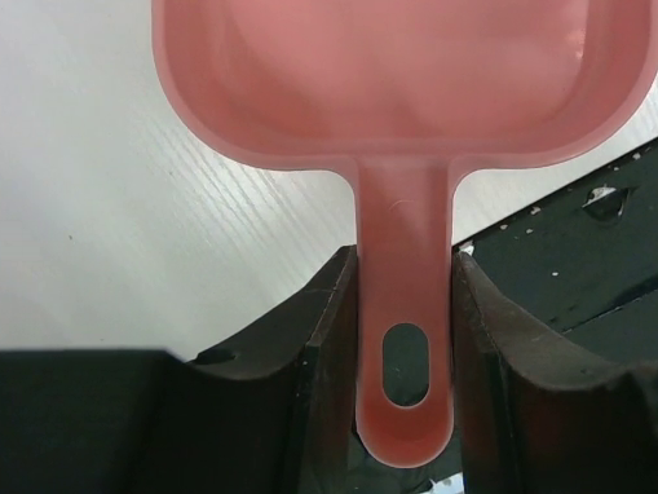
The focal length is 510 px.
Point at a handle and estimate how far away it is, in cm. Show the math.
Location: (403, 195)
Edge pixels: (403, 161), (403, 467)
Apparent size = 467 - 161 = 306 px
Physical size ≈ 8.1 cm
Depth = focal length · physical size / apparent size = 510 · 8.1 / 306 = 13.5 cm
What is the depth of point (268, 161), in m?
0.132
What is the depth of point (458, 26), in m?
0.157
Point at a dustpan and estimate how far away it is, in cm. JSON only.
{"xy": [401, 40], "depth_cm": 15.8}
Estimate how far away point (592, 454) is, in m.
0.041
